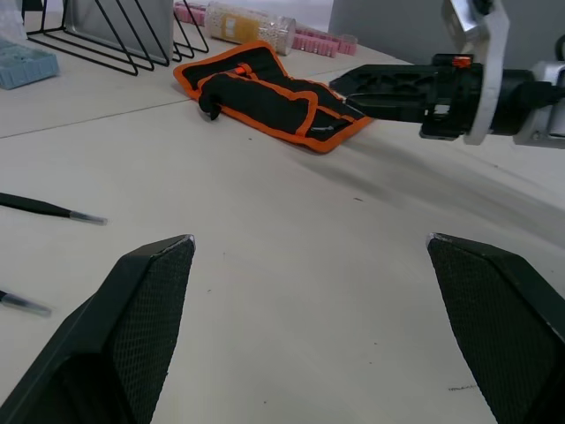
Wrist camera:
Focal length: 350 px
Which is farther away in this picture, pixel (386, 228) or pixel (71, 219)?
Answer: The farther one is pixel (386, 228).
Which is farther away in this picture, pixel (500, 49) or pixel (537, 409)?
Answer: The farther one is pixel (500, 49).
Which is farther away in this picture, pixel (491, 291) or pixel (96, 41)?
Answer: The farther one is pixel (96, 41).
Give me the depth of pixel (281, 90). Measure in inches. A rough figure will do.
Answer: Roughly 15 inches.
